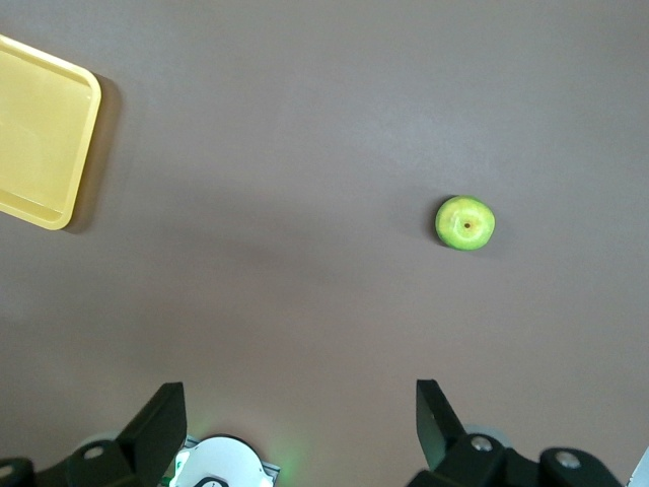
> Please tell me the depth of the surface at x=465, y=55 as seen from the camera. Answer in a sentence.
From where the picture was taken, the surface at x=465, y=55 is about 57.1 cm away.
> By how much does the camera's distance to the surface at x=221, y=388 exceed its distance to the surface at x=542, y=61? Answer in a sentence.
How much farther the surface at x=221, y=388 is than the surface at x=542, y=61 from the camera: 14.2 cm.
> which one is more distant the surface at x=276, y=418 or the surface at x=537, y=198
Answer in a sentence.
Depth comparison of the surface at x=276, y=418 and the surface at x=537, y=198: the farther is the surface at x=276, y=418.
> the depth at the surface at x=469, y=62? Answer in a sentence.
The surface at x=469, y=62 is at a depth of 57.2 cm.
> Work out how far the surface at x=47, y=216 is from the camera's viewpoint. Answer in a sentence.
The surface at x=47, y=216 sits 64.5 cm from the camera.
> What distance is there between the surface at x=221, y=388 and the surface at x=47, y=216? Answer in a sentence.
As the crow flies, the surface at x=221, y=388 to the surface at x=47, y=216 is 41.5 cm.
